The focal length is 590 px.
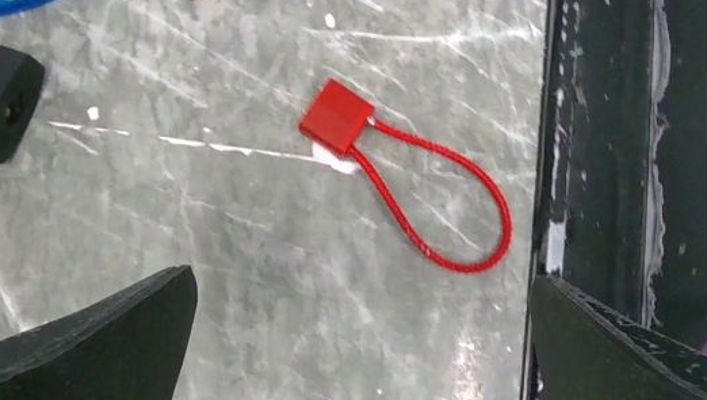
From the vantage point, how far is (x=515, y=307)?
333 millimetres

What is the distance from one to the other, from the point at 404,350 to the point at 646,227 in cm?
16.6

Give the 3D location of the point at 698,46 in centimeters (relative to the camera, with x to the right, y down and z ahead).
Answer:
(22.4, -9.9, 36.7)

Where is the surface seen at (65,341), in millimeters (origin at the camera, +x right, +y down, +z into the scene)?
(-46, 23, 96)

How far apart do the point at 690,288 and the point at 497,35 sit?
193 mm

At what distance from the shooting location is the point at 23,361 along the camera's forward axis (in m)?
0.088

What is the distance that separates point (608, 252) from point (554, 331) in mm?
242

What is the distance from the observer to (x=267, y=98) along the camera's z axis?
1.112 feet

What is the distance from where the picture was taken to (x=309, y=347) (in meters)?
0.318

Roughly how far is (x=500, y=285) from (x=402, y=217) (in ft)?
0.236

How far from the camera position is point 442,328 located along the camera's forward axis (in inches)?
12.87

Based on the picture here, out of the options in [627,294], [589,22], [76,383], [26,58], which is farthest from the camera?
[589,22]

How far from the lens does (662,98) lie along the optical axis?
0.358 meters

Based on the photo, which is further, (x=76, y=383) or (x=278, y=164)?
(x=278, y=164)

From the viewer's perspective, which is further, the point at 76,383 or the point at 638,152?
the point at 638,152

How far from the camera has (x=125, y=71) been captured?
334 millimetres

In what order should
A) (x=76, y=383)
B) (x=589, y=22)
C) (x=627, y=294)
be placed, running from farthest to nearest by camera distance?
(x=589, y=22) > (x=627, y=294) > (x=76, y=383)

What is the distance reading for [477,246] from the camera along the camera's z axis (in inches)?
13.25

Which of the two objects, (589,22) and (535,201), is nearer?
(535,201)

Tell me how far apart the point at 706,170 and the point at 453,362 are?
20.1cm

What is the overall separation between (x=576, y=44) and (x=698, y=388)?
1.076 ft

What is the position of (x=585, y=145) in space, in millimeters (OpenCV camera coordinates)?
(143, -33, 353)

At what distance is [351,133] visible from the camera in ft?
1.053
